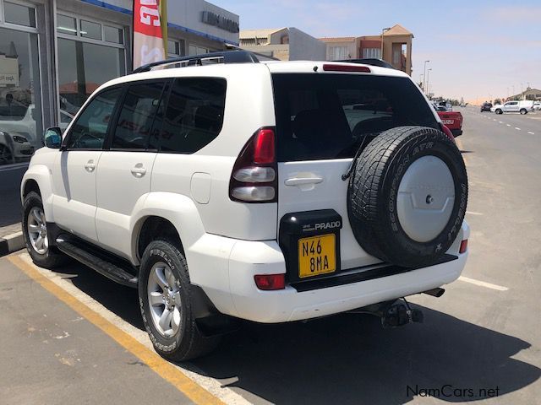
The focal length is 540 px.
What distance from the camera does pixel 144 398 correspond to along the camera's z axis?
3131 mm

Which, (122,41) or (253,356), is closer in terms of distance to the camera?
(253,356)

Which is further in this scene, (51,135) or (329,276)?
(51,135)

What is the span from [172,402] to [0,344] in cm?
153

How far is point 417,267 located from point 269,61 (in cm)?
164

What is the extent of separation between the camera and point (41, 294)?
485cm

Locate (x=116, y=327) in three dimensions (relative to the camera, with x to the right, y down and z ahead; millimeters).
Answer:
(-1199, 976, 4160)

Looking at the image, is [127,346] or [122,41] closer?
[127,346]

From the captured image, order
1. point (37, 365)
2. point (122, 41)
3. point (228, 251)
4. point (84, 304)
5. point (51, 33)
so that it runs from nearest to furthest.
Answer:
point (228, 251) < point (37, 365) < point (84, 304) < point (51, 33) < point (122, 41)

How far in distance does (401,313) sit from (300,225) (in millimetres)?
938

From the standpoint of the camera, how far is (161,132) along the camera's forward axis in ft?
12.1

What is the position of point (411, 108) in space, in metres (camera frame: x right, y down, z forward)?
(1.01, -0.67, 3.82)

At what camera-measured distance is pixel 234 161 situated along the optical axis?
301cm

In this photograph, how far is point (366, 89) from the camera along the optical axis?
11.9 feet

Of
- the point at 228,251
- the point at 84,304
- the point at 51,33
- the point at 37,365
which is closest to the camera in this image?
the point at 228,251

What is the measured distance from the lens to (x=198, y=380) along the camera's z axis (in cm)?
335

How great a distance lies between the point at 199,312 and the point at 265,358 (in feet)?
2.45

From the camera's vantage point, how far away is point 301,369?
351 centimetres

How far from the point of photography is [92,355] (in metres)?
3.67

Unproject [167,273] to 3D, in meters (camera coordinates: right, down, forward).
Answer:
(-0.67, 0.47, 3.52)

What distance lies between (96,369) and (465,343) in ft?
8.56

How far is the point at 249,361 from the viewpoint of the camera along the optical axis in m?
3.62

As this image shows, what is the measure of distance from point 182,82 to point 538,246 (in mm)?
5239
